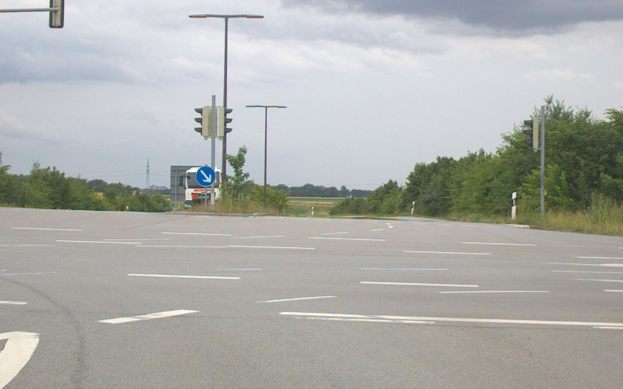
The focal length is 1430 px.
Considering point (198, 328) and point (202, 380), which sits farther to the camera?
point (198, 328)

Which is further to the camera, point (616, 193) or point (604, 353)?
point (616, 193)

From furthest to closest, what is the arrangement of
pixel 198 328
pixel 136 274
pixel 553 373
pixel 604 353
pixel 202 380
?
pixel 136 274 > pixel 198 328 > pixel 604 353 > pixel 553 373 > pixel 202 380

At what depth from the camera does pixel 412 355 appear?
1153 centimetres

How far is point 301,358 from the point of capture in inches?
444

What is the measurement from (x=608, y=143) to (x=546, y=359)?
38.0 metres

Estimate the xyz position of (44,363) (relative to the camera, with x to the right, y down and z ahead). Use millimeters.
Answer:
(-1951, 1228, 10453)

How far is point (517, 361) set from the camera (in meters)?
11.5

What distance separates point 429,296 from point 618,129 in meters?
34.3

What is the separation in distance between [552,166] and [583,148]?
135cm

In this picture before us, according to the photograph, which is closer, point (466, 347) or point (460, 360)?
point (460, 360)

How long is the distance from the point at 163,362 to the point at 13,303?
159 inches

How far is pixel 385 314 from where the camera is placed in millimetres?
14435

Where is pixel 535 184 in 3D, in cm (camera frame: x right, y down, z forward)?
(844, -37, 5406)

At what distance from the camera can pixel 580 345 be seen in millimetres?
12473

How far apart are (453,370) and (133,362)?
2407 millimetres

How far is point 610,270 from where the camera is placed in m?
20.9

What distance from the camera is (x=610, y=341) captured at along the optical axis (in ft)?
41.7

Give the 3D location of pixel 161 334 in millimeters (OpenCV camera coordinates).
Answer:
(-1300, 1197, 12378)

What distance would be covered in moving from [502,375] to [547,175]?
38823 mm

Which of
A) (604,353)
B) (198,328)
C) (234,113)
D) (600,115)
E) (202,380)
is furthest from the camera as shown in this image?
(600,115)

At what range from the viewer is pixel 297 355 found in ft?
37.1

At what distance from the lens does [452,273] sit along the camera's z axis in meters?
19.5
